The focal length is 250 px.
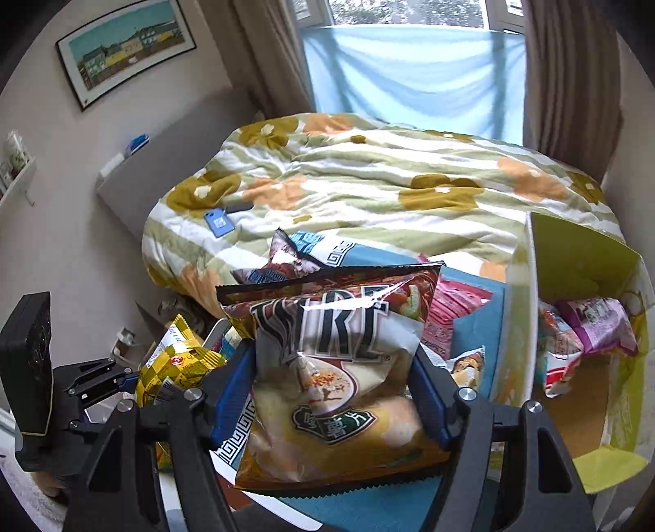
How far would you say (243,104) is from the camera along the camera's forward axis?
118.2 cm

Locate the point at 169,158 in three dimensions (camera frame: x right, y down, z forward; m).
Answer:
(-0.733, -0.563, 0.902)

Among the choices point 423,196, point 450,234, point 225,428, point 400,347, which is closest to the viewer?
point 225,428

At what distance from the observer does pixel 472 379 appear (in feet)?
0.637

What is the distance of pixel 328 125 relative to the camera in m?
1.032

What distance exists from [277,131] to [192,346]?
44.64 inches

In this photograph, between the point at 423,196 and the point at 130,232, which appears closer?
the point at 423,196

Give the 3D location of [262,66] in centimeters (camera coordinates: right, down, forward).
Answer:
(-36.3, -119.0, 99.9)

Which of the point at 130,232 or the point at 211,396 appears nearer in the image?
the point at 211,396

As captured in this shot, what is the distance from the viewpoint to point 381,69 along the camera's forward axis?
965 millimetres

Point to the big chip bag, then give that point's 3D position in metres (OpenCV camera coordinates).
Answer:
[334, 368], at (0.002, 0.032, 0.087)

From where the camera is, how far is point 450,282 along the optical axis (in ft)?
0.874

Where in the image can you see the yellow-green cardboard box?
(581,257)

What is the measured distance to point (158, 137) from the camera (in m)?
0.835

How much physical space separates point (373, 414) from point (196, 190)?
1.017 meters

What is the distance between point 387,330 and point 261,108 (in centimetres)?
163.9

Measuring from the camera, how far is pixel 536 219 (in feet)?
0.707

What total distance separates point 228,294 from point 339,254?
313mm

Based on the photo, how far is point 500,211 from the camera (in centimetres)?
56.2

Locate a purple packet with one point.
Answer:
[602, 323]
